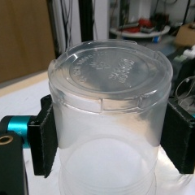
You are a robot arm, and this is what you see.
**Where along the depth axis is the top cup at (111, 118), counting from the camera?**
0.07 m

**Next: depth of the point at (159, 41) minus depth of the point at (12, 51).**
0.97 m

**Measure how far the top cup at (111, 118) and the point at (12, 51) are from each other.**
1.97 m

